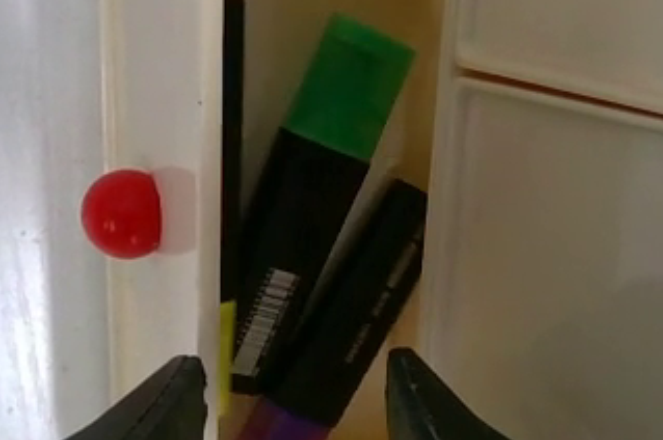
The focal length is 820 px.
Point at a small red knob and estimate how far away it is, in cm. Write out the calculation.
Position in the image: (119, 210)
Opposite edges: (121, 171), (121, 258)
Size in the image = 258 - 171 = 87 px
Physical size ≈ 1.8 cm
Distance from the camera = focal length * physical size / size in the image = 820 * 1.8 / 87 = 17.0 cm
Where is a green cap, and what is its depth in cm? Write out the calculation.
Position in the image: (358, 69)
Opposite edges: (325, 144), (375, 30)
Size in the image = sqrt((375 - 325)^2 + (144 - 30)^2) = 124 px
Physical size ≈ 3.2 cm
Distance from the camera = focal length * physical size / size in the image = 820 * 3.2 / 124 = 21.2 cm
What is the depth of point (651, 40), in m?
0.107
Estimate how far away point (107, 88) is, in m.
0.201
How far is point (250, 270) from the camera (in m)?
0.207
